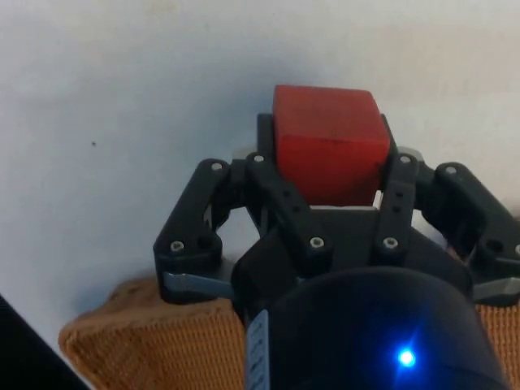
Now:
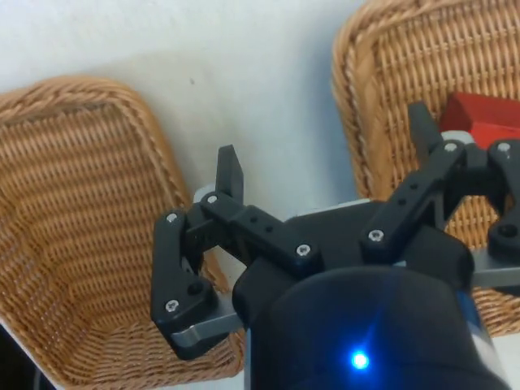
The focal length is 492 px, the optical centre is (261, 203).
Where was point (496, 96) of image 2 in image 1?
out of view
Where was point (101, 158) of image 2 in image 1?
hidden
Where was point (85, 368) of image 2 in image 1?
out of view
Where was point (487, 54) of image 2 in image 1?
out of view
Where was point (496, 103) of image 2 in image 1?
out of view
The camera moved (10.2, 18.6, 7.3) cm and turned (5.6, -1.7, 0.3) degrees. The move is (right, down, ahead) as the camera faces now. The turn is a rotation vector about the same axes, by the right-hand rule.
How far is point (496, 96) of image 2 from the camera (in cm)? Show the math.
In image 1: out of view, so can't triangulate
Depth ~ 35.1 cm
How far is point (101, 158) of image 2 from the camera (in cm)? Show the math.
In image 1: hidden, so can't triangulate
Depth ~ 39.2 cm
